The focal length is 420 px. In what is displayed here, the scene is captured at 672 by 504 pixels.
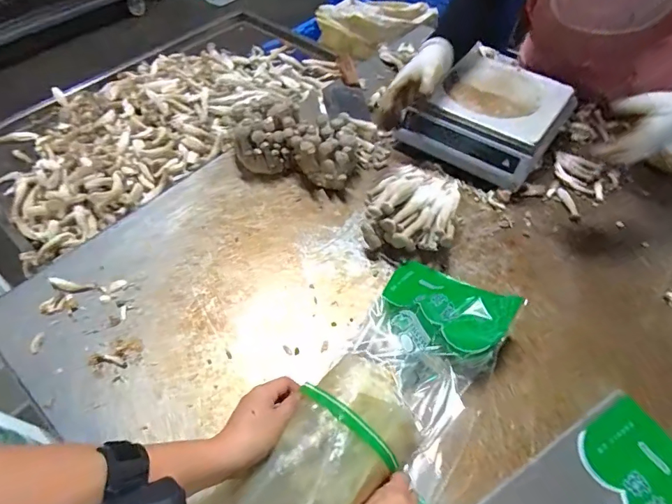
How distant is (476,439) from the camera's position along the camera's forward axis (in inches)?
20.40

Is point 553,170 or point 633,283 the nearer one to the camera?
point 633,283

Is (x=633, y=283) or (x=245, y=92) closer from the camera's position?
(x=633, y=283)

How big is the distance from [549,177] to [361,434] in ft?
1.990

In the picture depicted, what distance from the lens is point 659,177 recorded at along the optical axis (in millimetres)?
804

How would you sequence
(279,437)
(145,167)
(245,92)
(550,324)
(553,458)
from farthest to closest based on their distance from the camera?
(245,92)
(145,167)
(550,324)
(553,458)
(279,437)

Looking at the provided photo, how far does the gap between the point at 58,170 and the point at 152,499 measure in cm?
85.9

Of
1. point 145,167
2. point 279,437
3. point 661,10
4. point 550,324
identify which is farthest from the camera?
point 145,167

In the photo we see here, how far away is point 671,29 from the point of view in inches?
28.94

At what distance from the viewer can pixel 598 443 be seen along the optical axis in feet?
1.731

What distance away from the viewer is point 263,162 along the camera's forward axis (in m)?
0.796

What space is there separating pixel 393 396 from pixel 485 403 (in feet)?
0.425

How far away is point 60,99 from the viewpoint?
3.802ft

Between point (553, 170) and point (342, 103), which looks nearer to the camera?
point (553, 170)

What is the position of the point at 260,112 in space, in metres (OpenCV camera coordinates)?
(-0.145, -0.269, 0.815)

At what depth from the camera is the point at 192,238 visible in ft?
2.375

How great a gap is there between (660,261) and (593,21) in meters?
0.441

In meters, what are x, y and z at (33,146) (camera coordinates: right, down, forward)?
(-0.778, -0.272, 1.089)

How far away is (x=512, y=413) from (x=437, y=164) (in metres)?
0.466

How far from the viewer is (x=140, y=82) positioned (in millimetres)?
1104

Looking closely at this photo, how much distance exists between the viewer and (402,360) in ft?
1.894

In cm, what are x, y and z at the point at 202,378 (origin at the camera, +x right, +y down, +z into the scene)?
(-18.3, 17.3, 57.8)

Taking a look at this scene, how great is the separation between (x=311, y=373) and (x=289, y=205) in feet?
1.056
